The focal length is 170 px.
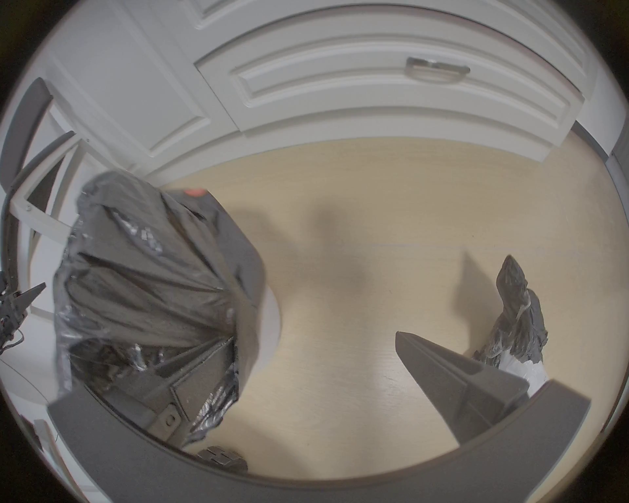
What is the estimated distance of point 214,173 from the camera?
428 mm

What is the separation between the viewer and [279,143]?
367 millimetres

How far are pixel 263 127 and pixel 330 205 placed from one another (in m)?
0.244

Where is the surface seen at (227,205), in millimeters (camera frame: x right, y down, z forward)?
(-202, -108, 363)

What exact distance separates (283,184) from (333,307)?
26.0cm

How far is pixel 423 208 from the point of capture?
248 mm

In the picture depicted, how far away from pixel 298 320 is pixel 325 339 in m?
0.048

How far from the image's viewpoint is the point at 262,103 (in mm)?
259

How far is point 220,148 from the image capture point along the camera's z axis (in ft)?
1.243

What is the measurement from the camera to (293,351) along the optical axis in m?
0.227

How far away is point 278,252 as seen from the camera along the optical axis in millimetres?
288

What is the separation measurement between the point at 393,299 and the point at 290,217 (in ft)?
0.719

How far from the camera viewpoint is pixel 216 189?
15.68 inches

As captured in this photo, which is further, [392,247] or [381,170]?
[381,170]

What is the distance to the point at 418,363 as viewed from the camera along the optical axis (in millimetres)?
66

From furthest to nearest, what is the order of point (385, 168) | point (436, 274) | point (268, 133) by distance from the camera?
point (268, 133) → point (385, 168) → point (436, 274)

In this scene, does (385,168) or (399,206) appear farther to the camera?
(385,168)

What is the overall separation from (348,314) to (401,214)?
177 millimetres

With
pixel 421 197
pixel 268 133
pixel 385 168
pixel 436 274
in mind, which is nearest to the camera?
pixel 436 274

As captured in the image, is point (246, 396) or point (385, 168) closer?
point (246, 396)

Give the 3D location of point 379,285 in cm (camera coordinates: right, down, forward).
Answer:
(9.2, 4.7, 22.9)

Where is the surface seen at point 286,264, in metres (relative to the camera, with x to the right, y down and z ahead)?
(-0.046, 0.020, 0.277)

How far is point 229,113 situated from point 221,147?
123mm
